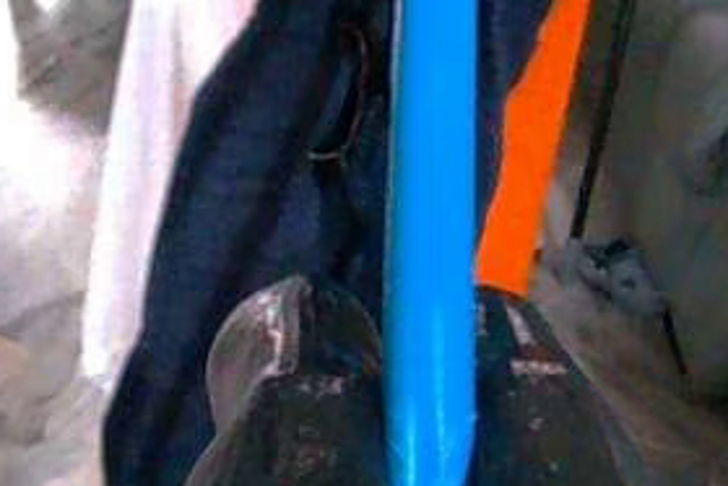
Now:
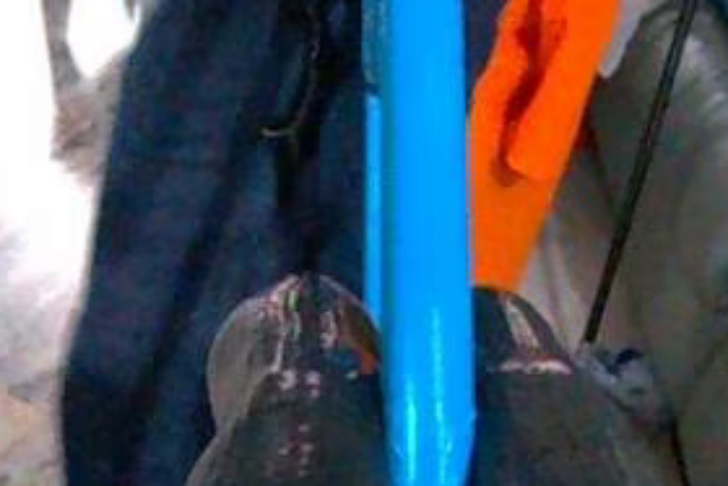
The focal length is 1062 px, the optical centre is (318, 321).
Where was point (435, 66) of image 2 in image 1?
moved
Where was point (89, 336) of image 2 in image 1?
moved
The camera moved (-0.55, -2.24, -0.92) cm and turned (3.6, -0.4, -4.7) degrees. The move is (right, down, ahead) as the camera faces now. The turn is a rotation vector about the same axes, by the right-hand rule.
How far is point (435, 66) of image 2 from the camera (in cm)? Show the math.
Same point in image 1: it moved, so can't triangulate
Depth ≈ 8.7 cm
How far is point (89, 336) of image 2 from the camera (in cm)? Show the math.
Same point in image 1: it moved, so can't triangulate
Depth ≈ 26.3 cm
